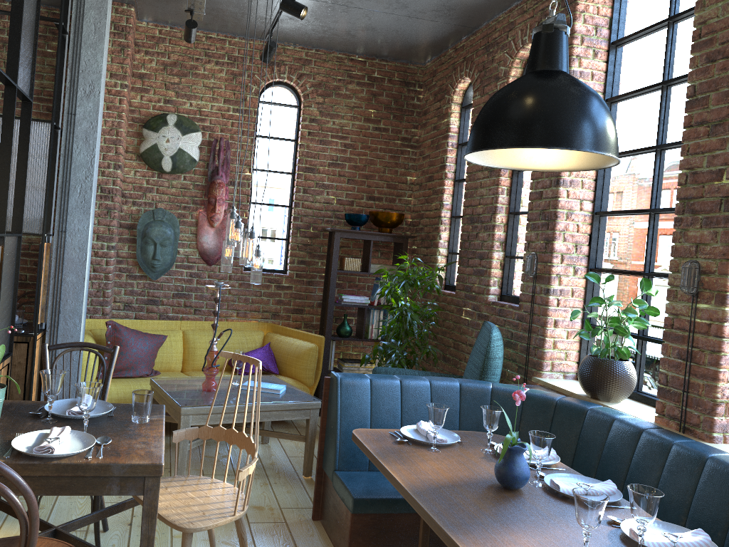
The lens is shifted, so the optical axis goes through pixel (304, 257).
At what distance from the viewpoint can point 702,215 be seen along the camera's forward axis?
2740mm

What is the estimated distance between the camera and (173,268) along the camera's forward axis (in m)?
5.58

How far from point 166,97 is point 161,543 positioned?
3.78m

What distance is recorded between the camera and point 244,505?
8.00 feet

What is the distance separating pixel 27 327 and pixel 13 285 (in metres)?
1.60

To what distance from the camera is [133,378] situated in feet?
15.5

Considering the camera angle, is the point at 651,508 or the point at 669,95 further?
the point at 669,95

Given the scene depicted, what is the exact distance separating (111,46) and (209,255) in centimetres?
190

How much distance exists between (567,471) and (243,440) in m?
1.34

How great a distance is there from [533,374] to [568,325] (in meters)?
0.37

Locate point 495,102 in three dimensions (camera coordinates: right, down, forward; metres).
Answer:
(0.65, -0.53, 2.15)

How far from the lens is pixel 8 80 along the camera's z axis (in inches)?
105

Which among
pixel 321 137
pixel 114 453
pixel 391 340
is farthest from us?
pixel 321 137

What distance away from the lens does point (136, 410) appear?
2.49 m

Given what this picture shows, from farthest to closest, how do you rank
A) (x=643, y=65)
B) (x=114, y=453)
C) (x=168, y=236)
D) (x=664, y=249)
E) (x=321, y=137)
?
(x=321, y=137)
(x=168, y=236)
(x=643, y=65)
(x=664, y=249)
(x=114, y=453)

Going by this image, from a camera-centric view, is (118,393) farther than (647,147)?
Yes

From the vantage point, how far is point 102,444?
2.19 metres

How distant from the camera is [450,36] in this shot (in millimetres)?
5200

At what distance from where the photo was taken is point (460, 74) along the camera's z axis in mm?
5202

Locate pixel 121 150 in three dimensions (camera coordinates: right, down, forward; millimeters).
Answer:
(-1496, -868, 5106)

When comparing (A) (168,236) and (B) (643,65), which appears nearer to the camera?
(B) (643,65)

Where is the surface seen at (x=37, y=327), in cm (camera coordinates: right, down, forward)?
(-158, 41, 371)

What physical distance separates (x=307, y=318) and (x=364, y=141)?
1751 mm
